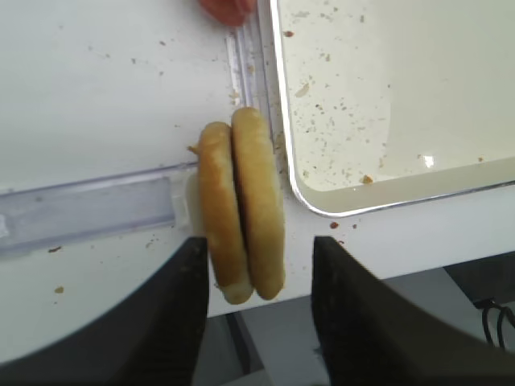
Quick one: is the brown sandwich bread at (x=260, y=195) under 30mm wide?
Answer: Yes
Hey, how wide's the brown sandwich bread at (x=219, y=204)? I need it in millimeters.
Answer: The brown sandwich bread at (x=219, y=204): about 15mm.
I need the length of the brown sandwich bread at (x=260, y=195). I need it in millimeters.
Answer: Somewhere around 82mm.
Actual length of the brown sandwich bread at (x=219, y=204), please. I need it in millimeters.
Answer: close to 78mm
